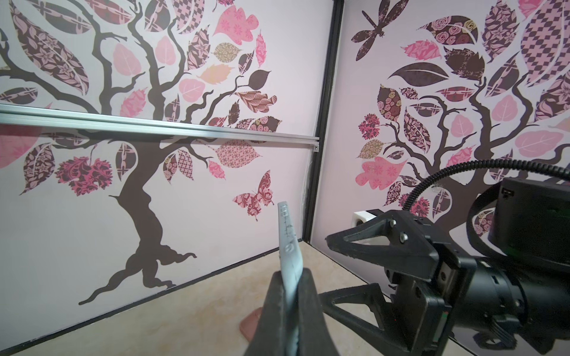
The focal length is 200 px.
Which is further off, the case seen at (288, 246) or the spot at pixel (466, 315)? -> the spot at pixel (466, 315)
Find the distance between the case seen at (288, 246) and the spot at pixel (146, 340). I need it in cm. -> ~53.4 centimetres
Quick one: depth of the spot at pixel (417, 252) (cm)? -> ~14.7 centimetres
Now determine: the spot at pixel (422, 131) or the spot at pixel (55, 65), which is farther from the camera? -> the spot at pixel (422, 131)
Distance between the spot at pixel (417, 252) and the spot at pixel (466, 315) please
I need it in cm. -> ~6.7 centimetres
